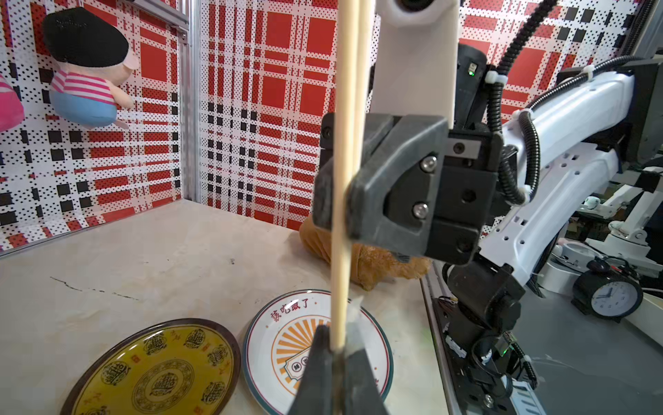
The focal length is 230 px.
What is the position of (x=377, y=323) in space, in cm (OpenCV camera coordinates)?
(6.6, 17.2, 36.4)

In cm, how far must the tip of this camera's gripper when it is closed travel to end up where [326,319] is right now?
30.5

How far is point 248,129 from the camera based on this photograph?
686 millimetres

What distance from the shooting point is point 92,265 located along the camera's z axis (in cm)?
39.5

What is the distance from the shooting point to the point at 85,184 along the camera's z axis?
1.664ft

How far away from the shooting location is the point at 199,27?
0.64 m

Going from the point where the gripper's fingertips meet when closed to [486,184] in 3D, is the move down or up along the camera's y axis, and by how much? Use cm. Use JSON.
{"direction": "up", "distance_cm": 6.0}

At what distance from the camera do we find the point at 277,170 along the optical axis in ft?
2.30

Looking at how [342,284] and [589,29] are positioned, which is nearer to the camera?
[342,284]

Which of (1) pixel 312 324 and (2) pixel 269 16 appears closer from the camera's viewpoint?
(1) pixel 312 324

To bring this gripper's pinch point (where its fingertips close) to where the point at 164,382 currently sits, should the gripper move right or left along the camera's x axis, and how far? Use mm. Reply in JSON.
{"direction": "left", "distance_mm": 188}

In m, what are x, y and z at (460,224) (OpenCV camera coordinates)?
(0.065, 0.010, 0.120)

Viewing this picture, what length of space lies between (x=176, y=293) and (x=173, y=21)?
608 millimetres

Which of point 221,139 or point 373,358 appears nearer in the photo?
point 373,358

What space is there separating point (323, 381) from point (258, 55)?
730 mm

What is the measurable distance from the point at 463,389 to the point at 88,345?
1.545 feet

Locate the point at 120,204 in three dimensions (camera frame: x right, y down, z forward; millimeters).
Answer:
(-532, 0, 577)

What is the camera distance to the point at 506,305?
303mm

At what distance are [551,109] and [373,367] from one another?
36.0 centimetres

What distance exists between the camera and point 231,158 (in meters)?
0.72

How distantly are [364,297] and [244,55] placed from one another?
0.65 meters

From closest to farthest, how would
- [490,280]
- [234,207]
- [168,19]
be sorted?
1. [490,280]
2. [168,19]
3. [234,207]

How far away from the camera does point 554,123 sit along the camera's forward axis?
9.90 inches

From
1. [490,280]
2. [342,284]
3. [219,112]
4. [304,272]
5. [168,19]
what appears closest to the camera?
[342,284]

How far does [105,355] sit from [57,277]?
0.21 m

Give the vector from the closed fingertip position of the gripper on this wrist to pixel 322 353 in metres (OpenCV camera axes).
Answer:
(-0.004, -0.005, -0.019)

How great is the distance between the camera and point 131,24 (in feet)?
1.67
